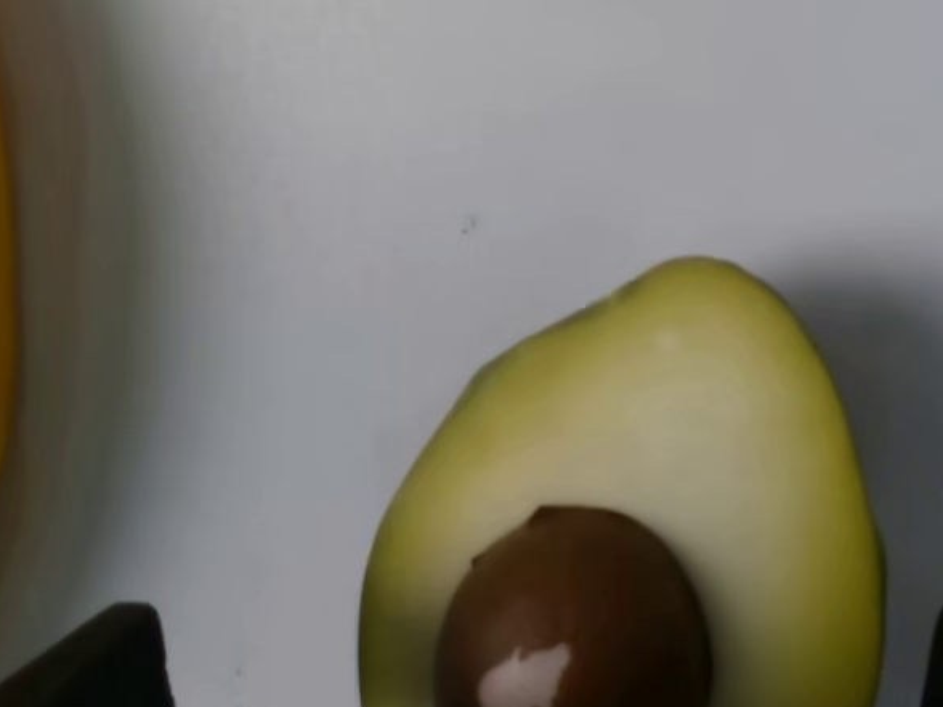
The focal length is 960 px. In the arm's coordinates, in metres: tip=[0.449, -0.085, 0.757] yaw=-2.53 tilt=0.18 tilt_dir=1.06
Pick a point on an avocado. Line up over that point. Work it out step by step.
Avocado: at (637, 545)
Where the gripper would land: (543, 639)
Error right in the picture ~ 0.010 m
Error up in the picture ~ 0.020 m
Picture right, in the arm's axes = (cos(yaw), sin(yaw)) = (cos(-2.53), sin(-2.53)) = (-0.819, -0.574)
Picture up, in the arm's axes = (-sin(yaw), cos(yaw)) = (0.574, -0.819)
Move = error right * picture right + error up * picture up = 0.010 * (-0.819, -0.574) + 0.020 * (0.574, -0.819) = (0.003, -0.022) m
New position = tip + move = (0.449, -0.085) + (0.003, -0.022) = (0.452, -0.107) m
Distance to move = sqrt(0.003**2 + (-0.022)**2) = 0.022 m
Lined up before moving (within 0.02 m)? 0.022 >= 0.02, so no
